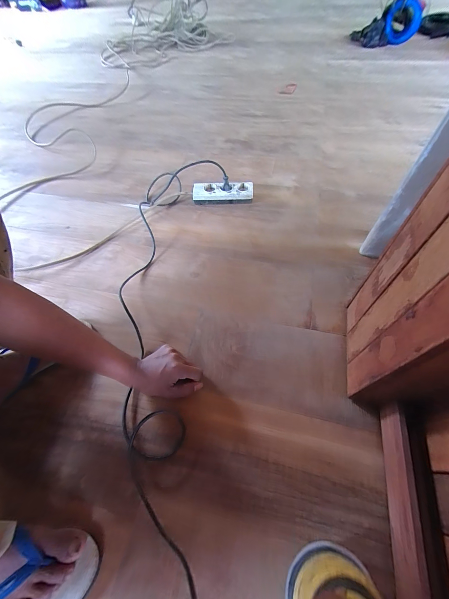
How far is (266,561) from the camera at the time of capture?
1.158 feet

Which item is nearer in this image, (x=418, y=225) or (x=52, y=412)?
(x=418, y=225)

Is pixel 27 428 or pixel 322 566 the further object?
pixel 27 428

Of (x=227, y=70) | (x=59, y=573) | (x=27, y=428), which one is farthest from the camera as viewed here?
(x=227, y=70)

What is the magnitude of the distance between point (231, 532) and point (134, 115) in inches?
60.10

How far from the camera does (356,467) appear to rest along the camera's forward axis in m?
0.406

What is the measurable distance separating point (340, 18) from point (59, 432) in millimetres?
3011

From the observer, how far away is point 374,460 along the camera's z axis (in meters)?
0.409

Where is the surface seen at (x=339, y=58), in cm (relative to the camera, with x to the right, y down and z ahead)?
(63.7, -133.7, 137.1)

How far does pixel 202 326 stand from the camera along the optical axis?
56.1 cm

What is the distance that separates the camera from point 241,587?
0.343m

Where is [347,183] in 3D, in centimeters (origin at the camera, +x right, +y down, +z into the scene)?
(39.9, -37.8, 80.4)

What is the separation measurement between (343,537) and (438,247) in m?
0.420

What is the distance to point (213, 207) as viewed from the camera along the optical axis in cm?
78.4

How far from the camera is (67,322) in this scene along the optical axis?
1.284 ft

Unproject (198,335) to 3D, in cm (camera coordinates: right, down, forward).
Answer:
(-5.8, 8.0, 55.0)

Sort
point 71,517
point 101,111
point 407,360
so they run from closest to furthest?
point 407,360 < point 71,517 < point 101,111

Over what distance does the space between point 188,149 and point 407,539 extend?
1.190m

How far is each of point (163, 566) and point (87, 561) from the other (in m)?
0.109

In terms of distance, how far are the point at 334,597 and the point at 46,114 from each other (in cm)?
192.0

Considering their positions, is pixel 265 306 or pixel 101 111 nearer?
pixel 265 306

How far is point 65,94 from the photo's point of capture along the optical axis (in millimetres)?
1449

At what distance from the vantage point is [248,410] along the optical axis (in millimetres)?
465
